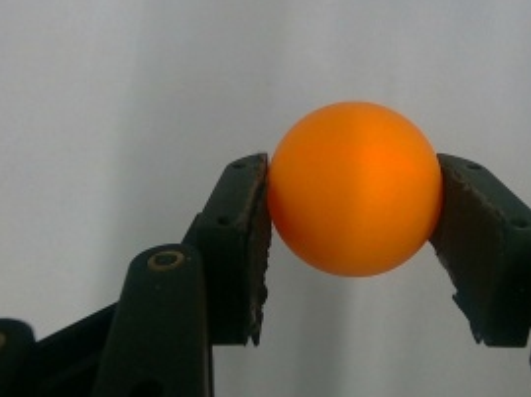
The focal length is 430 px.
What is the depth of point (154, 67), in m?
0.195
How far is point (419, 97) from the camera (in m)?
0.177
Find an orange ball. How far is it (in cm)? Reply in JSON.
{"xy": [353, 170], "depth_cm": 7.6}
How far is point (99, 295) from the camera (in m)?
0.187
